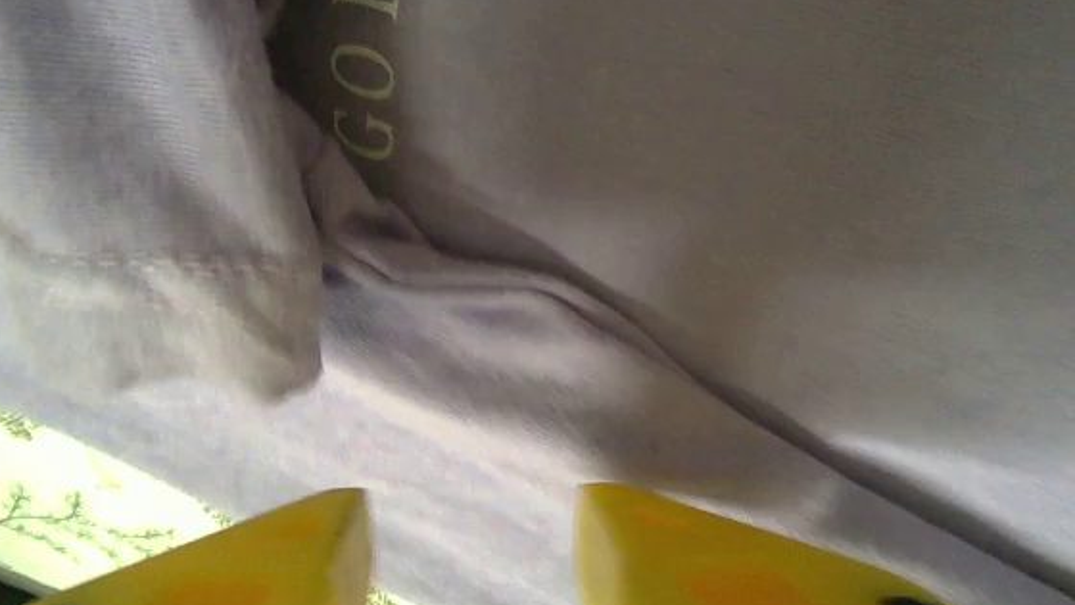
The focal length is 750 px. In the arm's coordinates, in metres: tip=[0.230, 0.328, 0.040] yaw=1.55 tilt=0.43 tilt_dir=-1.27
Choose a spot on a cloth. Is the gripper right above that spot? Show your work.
Cloth: pixel (684, 200)
Going straight down, the gripper lands at: (529, 409)
Offset right in the image ~ 0.016 m
Offset up in the image ~ 0.036 m
Image right, in the arm's axes = (cos(yaw), sin(yaw)) = (cos(1.55), sin(1.55)) = (0.021, 1.000)
Image up, in the arm's axes = (-sin(yaw), cos(yaw)) = (-1.000, 0.021)
Move = offset right * image right + offset up * image up = 0.016 * (0.021, 1.000) + 0.036 * (-1.000, 0.021) = (-0.036, 0.017) m
Target = tip + move = (0.230, 0.328) + (-0.036, 0.017) = (0.194, 0.345) m
Distance to move = sqrt((-0.036)**2 + 0.017**2) = 0.040 m
Lined up (within 0.02 m)? 0.040 >= 0.02, so no
